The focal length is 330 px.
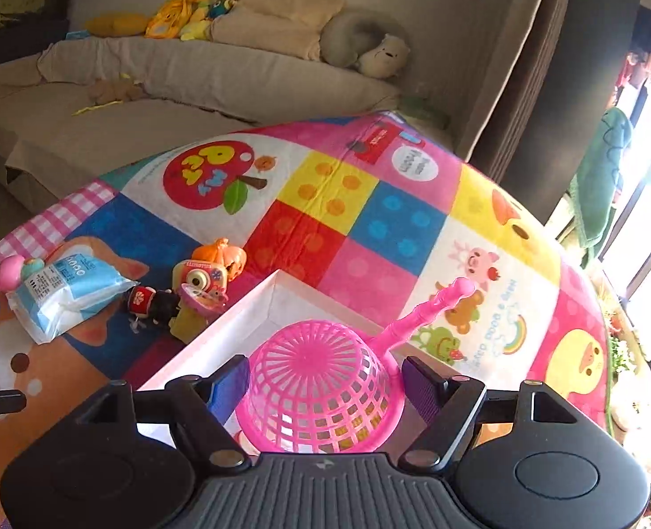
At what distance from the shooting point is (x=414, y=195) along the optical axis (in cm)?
42.1

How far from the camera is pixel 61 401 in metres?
0.192

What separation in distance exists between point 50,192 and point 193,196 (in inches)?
32.59

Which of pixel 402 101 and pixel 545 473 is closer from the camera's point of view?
pixel 545 473

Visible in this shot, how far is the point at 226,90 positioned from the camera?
3.522ft

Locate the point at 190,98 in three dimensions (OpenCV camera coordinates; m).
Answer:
(-0.533, -0.668, 1.126)

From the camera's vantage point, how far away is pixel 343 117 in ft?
1.795

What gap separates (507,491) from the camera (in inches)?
1.64

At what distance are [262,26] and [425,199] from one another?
1031 mm

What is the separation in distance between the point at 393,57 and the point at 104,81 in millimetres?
1166

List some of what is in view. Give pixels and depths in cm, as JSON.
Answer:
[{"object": "beige sofa", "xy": [178, 93], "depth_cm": 113.2}, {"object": "pink plastic strainer basket", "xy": [320, 386], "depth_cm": 11.4}]

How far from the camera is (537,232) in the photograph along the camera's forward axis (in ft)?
1.456

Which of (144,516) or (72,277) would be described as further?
(72,277)

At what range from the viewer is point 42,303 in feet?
0.681

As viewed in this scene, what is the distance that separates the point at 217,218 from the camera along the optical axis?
388 millimetres

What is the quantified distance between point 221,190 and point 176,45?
45.88 inches

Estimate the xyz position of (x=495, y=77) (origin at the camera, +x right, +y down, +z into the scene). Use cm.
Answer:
(35.8, -40.2, 55.3)

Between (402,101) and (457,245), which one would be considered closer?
(457,245)
